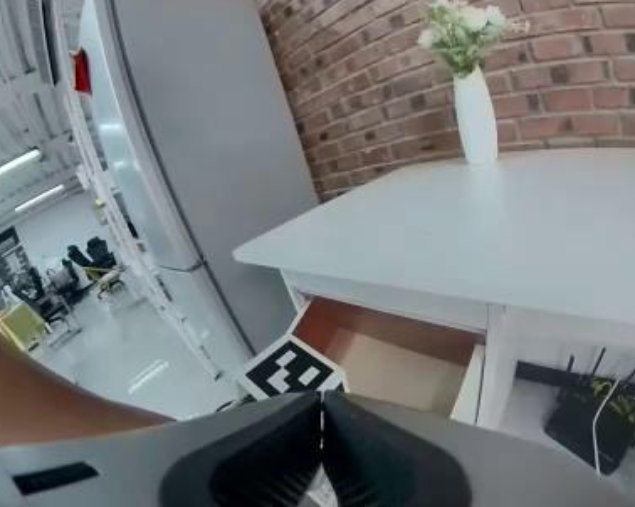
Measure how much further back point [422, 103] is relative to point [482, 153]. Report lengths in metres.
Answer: 0.176 meters.
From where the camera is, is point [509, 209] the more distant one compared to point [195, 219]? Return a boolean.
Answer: False
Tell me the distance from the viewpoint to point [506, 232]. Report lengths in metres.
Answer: 0.184 meters.
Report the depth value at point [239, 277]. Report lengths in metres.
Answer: 0.732 meters.
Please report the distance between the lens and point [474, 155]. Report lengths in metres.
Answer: 0.454 meters.
